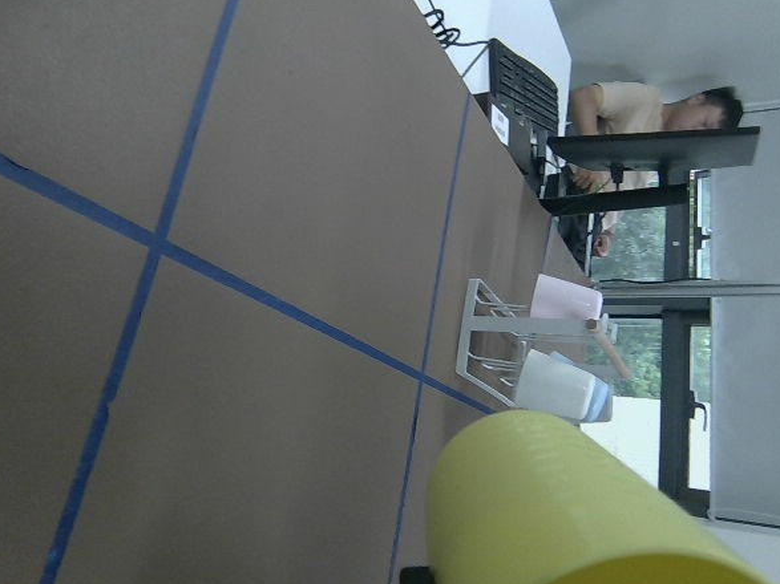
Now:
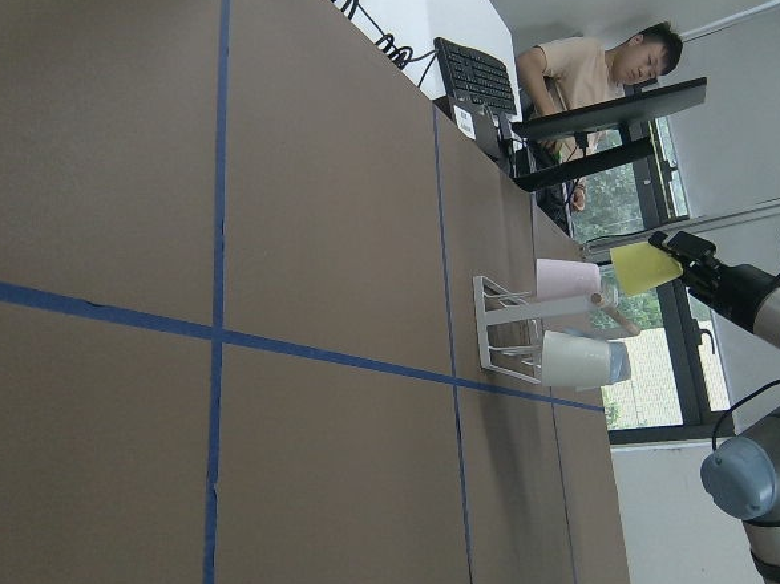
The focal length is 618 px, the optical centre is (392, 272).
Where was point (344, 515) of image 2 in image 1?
[259, 480]
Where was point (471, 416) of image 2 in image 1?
[431, 418]
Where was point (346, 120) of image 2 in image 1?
[367, 73]
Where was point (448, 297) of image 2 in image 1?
[436, 290]
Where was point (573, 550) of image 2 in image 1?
out of view
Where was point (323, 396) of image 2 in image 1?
[267, 347]
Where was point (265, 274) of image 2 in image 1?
[232, 198]
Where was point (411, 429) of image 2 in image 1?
[359, 412]
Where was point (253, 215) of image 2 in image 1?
[234, 133]
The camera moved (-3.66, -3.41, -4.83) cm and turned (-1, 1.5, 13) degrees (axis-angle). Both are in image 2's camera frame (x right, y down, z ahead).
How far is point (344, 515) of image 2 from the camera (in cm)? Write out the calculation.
Match in image 1: (259, 480)
Lens distortion: small
With the camera's turn undone = (259, 480) rotated by (1, -1.5, -13) degrees = (292, 495)
Shift in x = 292 - 344 = -52 px
Pixels from centre = 292 - 392 = -100 px
Depth = (focal length * move right - pixels from centre * move ahead) / shift = (618 * (-3.66) - (-100) * (-4.83)) / (-52) = (-2261.88 - 483) / (-52) = -2744.88 / (-52) = 52.8 cm
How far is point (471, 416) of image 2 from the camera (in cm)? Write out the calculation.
Match in image 1: (431, 418)
Lens distortion: small
With the camera's turn undone = (431, 418) rotated by (1, -1.5, -13) degrees = (445, 396)
Shift in x = 445 - 471 = -26 px
Pixels from centre = 445 - 392 = 53 px
Depth = (focal length * move right - pixels from centre * move ahead) / shift = (618 * (-3.66) - 53 * (-4.83)) / (-26) = (-2261.88 - (-255.99)) / (-26) = -2005.89 / (-26) = 77.1 cm
